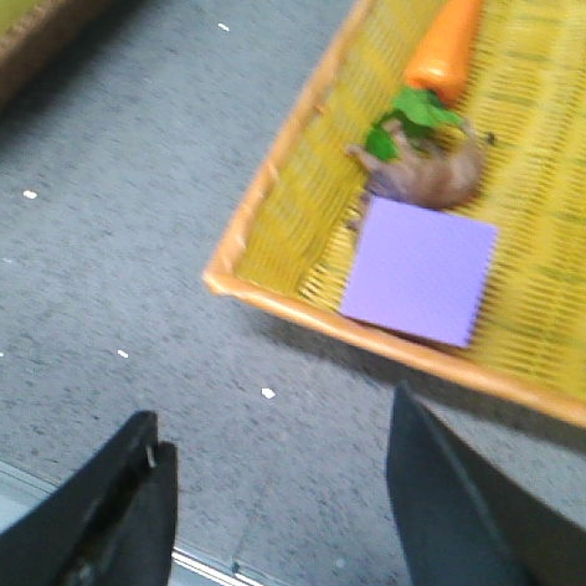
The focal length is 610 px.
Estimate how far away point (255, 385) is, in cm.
34.1
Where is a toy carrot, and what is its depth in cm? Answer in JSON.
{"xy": [446, 51], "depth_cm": 41.3}
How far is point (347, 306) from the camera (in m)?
0.290
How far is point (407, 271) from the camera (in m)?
0.289
